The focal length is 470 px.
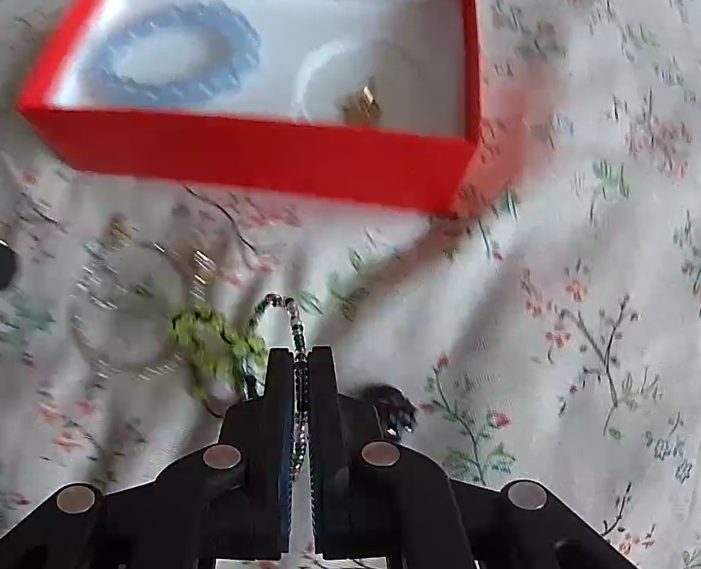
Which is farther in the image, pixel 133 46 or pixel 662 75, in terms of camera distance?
pixel 662 75

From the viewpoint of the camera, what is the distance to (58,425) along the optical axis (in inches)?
6.94

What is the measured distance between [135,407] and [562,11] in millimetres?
305

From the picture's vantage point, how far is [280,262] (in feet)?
0.638

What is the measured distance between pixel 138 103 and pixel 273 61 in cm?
6.0

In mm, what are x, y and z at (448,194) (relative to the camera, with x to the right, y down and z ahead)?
(39, -34, 180)

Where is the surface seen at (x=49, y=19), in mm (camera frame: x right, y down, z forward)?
(-196, -173, 228)

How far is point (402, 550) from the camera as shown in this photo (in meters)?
0.060

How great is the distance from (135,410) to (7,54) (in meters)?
0.251

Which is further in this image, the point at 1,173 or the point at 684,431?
the point at 1,173

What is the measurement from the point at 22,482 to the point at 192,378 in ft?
0.335

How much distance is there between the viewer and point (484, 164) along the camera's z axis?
205 millimetres

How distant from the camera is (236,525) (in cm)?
6.9

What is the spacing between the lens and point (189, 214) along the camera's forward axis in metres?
0.200

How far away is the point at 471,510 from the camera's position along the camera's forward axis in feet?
0.241

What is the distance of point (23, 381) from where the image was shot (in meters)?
0.179

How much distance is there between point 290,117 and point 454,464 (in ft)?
0.495

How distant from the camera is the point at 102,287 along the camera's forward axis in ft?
0.642

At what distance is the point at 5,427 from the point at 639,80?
0.377m

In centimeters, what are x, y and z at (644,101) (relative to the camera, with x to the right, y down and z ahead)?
(16.7, -9.6, 21.2)
